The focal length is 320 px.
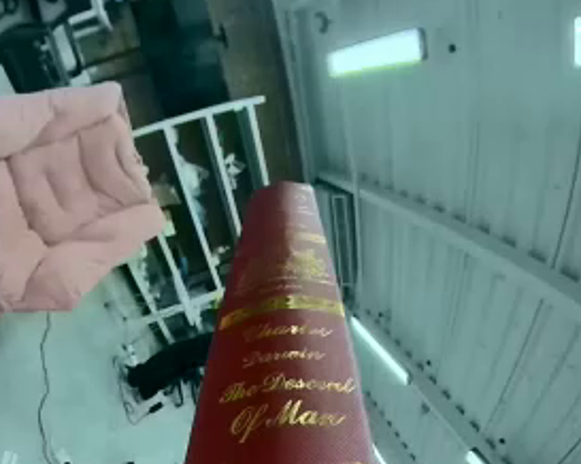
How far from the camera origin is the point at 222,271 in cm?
380.8

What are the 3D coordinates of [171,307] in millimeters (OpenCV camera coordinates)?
(-1386, 831, 3532)

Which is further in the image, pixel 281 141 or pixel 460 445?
pixel 281 141

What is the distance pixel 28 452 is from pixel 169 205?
8.655 ft

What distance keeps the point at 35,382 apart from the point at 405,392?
391.9 centimetres

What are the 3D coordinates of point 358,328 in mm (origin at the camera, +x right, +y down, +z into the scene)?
(854, 1169, 3818)

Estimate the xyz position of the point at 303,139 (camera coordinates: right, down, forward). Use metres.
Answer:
(0.154, -1.124, 4.020)

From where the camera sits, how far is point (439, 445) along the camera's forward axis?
3.074m

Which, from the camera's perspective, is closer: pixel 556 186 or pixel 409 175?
pixel 556 186

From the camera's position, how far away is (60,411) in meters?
1.196

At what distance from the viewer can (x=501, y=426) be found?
7.186 ft

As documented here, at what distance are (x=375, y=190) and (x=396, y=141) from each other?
0.540 m

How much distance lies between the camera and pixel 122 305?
296.2 cm

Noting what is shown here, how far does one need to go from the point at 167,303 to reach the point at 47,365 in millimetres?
2381

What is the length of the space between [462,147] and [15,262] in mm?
2546

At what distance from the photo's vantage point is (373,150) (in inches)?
128.02

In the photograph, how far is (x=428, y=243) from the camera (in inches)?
109.55

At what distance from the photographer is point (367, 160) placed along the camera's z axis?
11.121 ft

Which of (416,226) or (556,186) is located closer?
(556,186)

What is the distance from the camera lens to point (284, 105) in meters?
3.887

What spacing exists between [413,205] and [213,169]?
2056mm

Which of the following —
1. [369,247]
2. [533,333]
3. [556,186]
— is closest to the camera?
[556,186]

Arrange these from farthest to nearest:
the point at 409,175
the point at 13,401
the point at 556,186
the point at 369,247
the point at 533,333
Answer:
the point at 369,247 > the point at 409,175 > the point at 533,333 > the point at 556,186 > the point at 13,401
